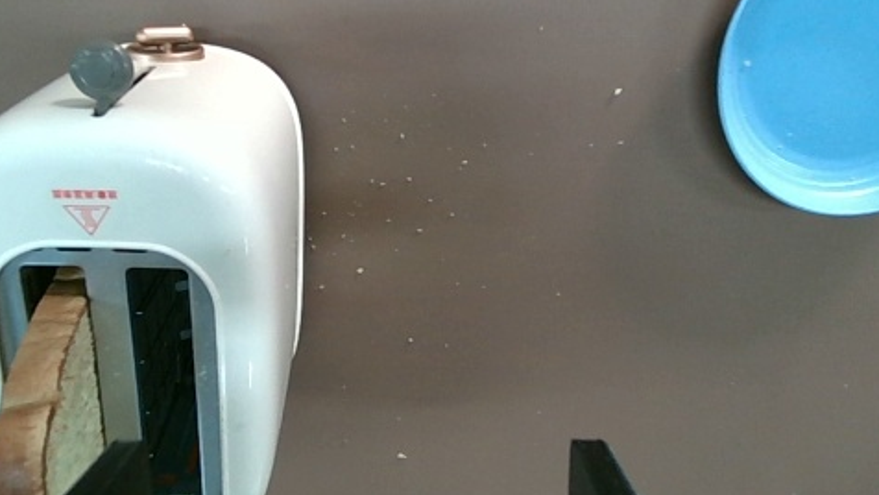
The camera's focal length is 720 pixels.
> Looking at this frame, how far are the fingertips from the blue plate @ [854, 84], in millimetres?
419 mm
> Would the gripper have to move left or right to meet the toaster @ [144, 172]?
Left
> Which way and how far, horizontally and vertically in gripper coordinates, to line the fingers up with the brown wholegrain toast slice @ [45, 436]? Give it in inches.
Left 4.4 in / down 1.1 in
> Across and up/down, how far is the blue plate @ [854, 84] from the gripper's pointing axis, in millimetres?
Right 288 mm / up 100 mm
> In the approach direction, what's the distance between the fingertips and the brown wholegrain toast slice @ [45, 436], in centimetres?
7.2 cm
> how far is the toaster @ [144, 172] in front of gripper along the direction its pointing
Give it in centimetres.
10.8 cm
